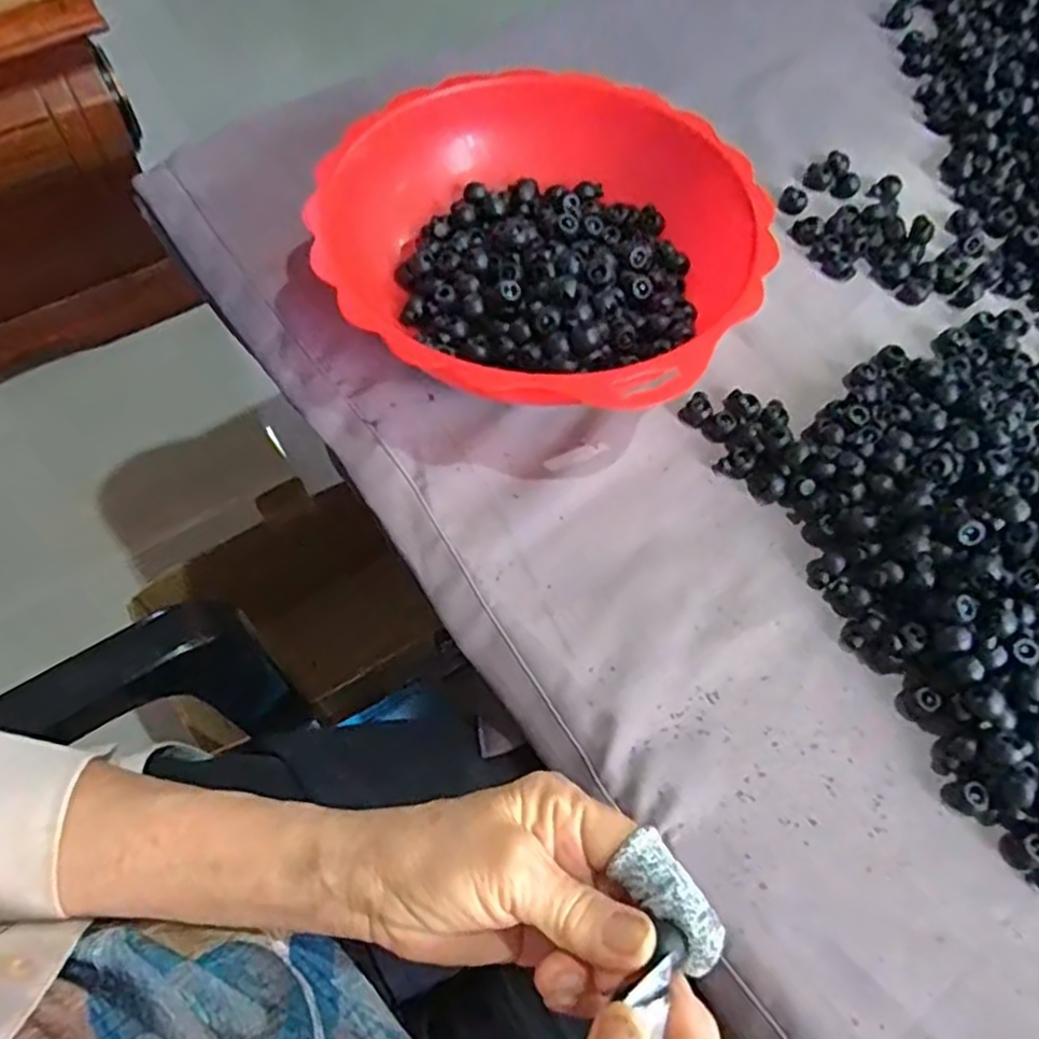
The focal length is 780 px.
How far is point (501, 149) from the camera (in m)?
0.407
